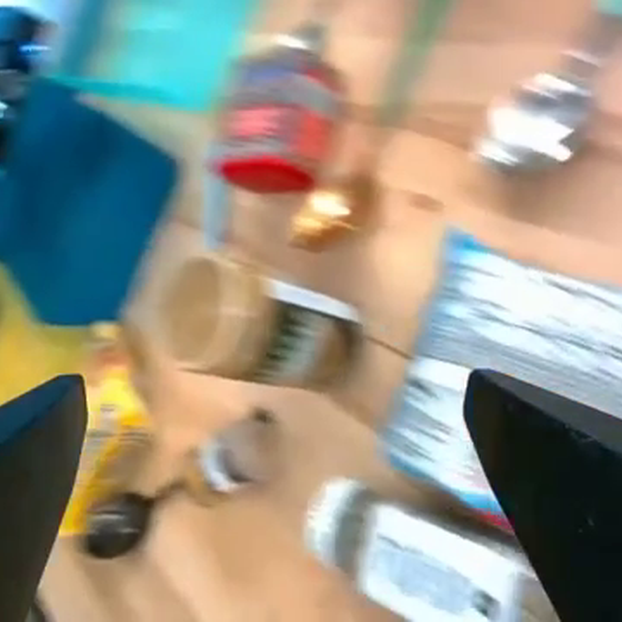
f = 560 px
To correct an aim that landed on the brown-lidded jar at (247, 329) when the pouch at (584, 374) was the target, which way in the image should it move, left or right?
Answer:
right
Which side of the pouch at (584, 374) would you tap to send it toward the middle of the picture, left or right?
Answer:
right
